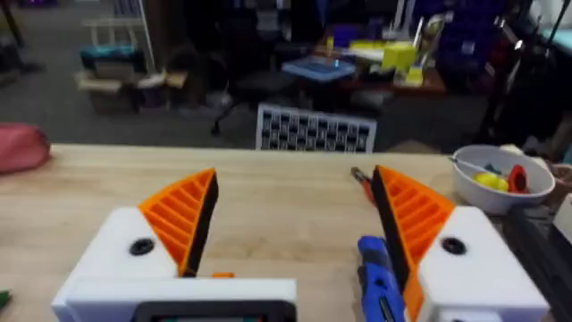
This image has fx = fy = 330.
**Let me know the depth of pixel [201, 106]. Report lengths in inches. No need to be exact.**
133

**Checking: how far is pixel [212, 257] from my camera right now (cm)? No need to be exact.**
48

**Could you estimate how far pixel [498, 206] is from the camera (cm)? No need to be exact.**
52

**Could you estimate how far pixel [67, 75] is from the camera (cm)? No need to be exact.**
431

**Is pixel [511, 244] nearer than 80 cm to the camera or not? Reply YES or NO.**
YES.

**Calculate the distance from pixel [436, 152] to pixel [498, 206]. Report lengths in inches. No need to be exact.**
76

